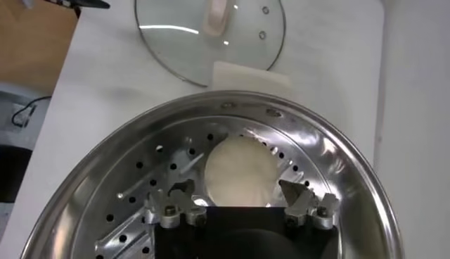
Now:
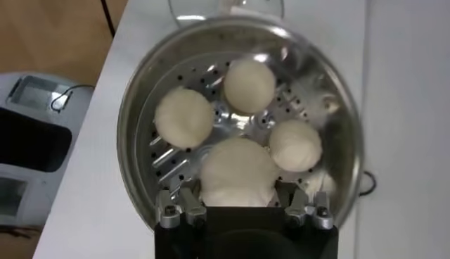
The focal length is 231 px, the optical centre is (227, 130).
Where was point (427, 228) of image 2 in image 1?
out of view
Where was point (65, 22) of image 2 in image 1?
[27, 14]
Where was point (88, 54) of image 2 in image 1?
[58, 53]
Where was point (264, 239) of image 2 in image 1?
on the gripper
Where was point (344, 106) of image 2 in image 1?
[376, 220]
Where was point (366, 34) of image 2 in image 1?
[383, 55]
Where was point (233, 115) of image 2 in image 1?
hidden
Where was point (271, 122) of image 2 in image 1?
hidden
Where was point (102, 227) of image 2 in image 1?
out of view
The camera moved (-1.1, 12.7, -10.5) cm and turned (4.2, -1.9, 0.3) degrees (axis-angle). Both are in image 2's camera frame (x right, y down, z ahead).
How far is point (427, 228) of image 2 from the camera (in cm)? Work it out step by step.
In image 1: out of view, so can't triangulate
Depth ≈ 51.9 cm
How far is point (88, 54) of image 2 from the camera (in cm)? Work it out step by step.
In image 1: (58, 53)
Lens distortion: small
Without the rotation = (58, 53) rotated by (-4.2, 1.9, -0.3) degrees = (72, 74)
Shift in y = 74 − 54 = 20 px
Pixels from centre = 74 − 130 = -56 px
Depth = (focal length × move down − pixels from centre × move ahead) ÷ shift = (231 × 12.7 − (-56) × (-10.5)) ÷ 20 = (2933.7 − 588) ÷ 20 = 2345.7 ÷ 20 = 117.3 cm
